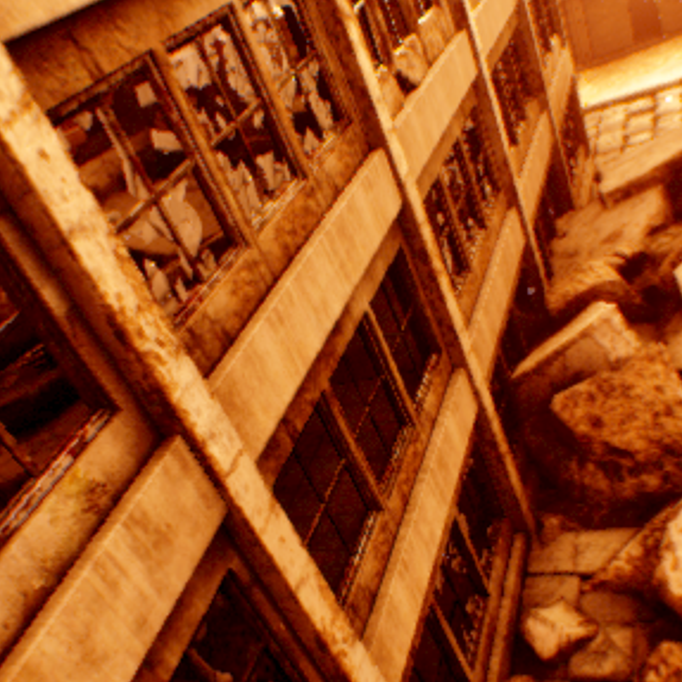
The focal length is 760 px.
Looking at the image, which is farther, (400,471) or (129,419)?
(400,471)

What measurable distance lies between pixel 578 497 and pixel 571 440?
0.92 m

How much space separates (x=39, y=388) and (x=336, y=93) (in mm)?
4423

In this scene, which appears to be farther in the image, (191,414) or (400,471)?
(400,471)

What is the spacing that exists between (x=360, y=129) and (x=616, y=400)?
18.4ft

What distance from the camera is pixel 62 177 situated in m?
4.38

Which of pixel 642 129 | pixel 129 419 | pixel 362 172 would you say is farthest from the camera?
pixel 642 129

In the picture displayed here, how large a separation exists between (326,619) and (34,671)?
9.06 ft

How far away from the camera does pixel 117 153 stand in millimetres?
9574

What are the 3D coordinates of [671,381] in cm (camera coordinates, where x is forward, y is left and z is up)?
(1109, -482, -65)

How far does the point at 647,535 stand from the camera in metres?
10.4

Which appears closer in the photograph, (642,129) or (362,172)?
(362,172)

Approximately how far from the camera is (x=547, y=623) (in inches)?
378

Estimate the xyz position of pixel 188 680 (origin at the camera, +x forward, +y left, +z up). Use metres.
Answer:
(7.22, 1.52, -3.42)

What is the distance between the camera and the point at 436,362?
9.70 m

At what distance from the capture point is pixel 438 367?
963 cm

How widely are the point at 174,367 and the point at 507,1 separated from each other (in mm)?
13544

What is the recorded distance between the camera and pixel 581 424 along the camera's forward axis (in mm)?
11311

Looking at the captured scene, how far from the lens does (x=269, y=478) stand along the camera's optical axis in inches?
233

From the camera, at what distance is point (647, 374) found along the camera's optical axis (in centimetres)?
1119

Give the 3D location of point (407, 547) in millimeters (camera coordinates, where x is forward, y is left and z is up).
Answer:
(7625, -689, -2161)

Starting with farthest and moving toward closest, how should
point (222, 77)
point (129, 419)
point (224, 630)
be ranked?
point (222, 77) > point (224, 630) > point (129, 419)

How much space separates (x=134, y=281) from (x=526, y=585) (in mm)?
8186
